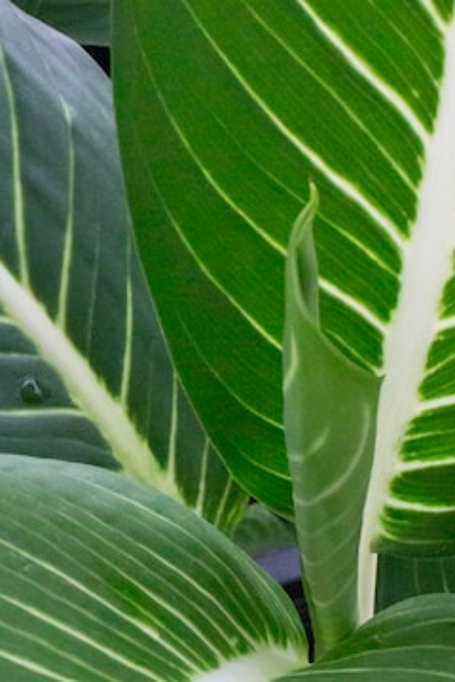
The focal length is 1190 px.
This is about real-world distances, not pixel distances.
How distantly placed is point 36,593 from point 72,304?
0.25 m

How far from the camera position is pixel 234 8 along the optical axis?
0.40 metres

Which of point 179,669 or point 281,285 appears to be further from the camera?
point 281,285

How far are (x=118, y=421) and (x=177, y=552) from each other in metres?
0.17

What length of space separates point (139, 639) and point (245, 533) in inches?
18.3

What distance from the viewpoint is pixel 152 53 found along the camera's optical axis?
0.42 m

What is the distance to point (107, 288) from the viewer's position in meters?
0.59

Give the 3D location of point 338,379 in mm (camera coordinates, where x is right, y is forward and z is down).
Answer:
(30, 316, 10)

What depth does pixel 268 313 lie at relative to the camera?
0.46 metres

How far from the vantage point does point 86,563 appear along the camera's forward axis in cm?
39

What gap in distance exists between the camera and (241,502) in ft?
2.06

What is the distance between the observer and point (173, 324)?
0.48 m

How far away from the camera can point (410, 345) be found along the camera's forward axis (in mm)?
442

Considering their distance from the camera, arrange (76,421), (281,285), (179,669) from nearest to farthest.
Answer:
(179,669) → (281,285) → (76,421)

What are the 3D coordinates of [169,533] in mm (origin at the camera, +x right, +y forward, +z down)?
(-21, 441, 71)

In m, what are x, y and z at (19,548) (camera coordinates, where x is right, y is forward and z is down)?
(-0.06, 0.36, 0.06)

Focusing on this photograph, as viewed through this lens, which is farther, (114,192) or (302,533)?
(114,192)

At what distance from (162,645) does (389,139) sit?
18cm

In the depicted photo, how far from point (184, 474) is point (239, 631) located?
0.18m

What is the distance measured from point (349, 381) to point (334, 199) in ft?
0.39

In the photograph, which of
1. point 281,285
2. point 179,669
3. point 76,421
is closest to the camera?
point 179,669

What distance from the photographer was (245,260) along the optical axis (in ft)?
1.47
